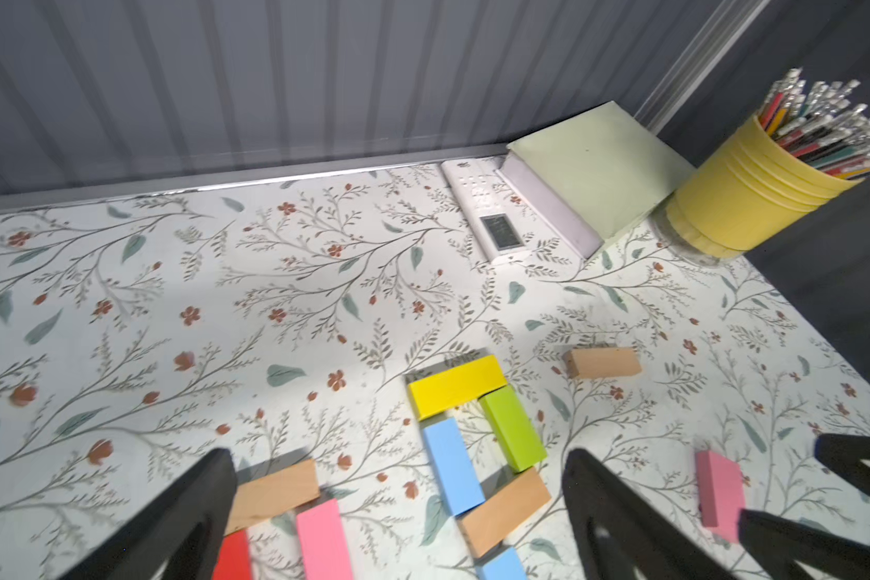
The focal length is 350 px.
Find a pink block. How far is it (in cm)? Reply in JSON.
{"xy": [319, 522], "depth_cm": 24.1}
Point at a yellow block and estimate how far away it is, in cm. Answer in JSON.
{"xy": [457, 386], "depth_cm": 31.2}
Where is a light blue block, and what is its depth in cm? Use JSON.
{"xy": [444, 440], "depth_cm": 28.5}
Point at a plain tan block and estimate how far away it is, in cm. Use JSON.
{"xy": [284, 490], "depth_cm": 24.7}
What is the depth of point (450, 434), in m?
0.288
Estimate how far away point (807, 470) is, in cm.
34.8
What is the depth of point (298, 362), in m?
0.312
